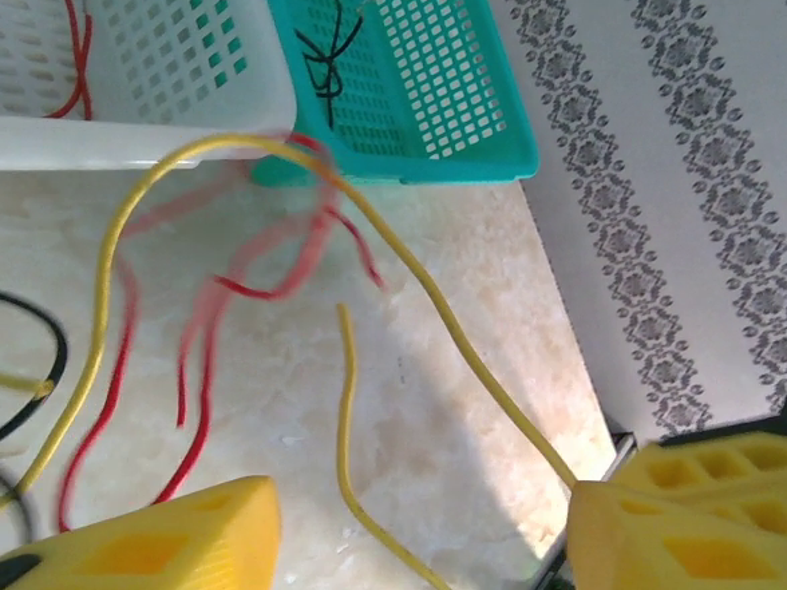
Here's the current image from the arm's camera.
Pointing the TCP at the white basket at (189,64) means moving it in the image up.
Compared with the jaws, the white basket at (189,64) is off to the left.
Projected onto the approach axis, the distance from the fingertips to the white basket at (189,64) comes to 8.8 inches.
